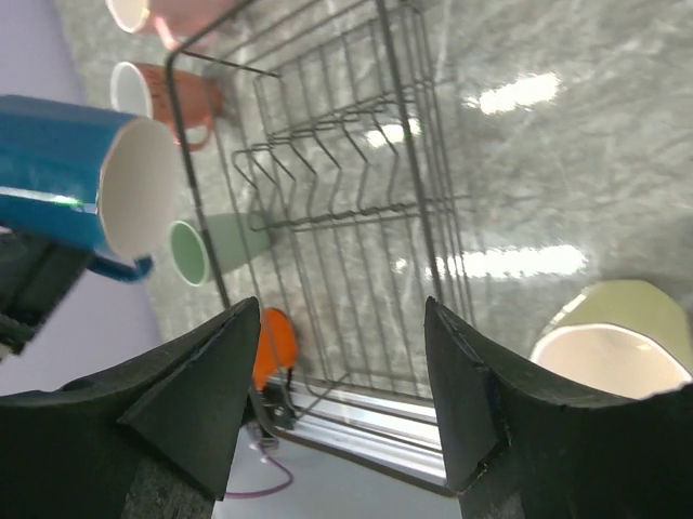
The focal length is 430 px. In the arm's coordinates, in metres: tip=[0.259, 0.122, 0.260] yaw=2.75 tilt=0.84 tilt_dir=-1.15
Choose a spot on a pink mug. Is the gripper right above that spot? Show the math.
Pink mug: at (174, 21)
Spot straight below the gripper: (552, 199)
Error right in the image ≈ -0.345 m
Error up in the image ≈ 0.150 m
Image right, in the arm's axes = (cos(yaw), sin(yaw)) = (cos(2.75), sin(2.75)) = (-0.924, 0.382)
Image up, in the arm's axes = (-sin(yaw), cos(yaw)) = (-0.382, -0.924)
Move = error right × image right + error up × image up = -0.345 × (-0.924, 0.382) + 0.150 × (-0.382, -0.924) = (0.261, -0.270) m
Target = tip + move = (0.259, 0.122) + (0.261, -0.270) = (0.520, -0.148) m
Length of the move = √(0.261² + (-0.270)²) = 0.376 m
Lined up (within 0.02 m)? 0.376 ≥ 0.02, so no
